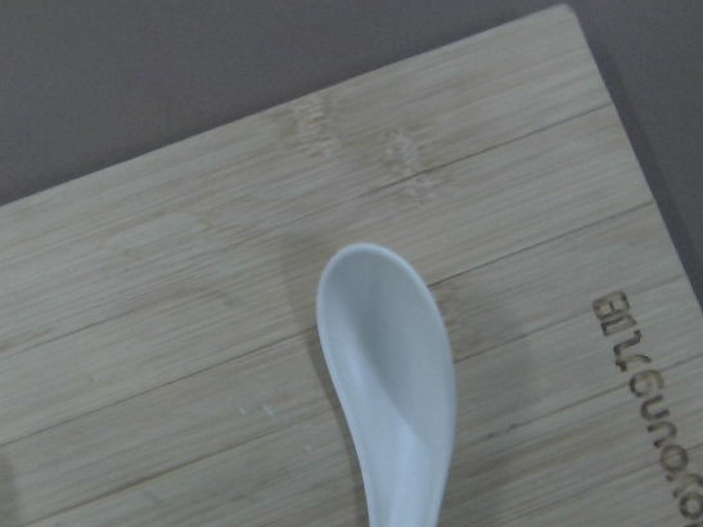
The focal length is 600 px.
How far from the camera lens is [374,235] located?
0.17m

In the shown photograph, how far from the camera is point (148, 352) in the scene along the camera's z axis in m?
0.17

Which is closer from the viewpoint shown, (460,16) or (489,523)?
(489,523)

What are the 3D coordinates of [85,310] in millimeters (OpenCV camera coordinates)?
(-75, 13, 169)

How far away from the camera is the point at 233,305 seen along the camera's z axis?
0.555 feet

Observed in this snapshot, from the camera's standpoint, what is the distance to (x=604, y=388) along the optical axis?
16.7 centimetres

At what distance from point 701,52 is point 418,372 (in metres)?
0.13

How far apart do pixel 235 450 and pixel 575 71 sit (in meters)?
0.15

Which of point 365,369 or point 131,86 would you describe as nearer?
point 365,369

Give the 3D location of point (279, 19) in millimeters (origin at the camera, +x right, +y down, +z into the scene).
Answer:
(-22, -75, 184)

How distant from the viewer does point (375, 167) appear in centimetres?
17.2

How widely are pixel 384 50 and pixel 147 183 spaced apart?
8.2 centimetres

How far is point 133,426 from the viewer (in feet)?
0.55

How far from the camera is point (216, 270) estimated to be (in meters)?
0.17

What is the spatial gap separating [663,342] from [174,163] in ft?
0.49

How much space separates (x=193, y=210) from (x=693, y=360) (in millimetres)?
148

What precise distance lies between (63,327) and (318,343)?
71 millimetres

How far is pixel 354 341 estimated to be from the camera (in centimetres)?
15.9

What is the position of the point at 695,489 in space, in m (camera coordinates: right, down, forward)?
(0.096, 0.063, 0.165)

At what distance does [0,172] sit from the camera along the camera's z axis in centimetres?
18.1
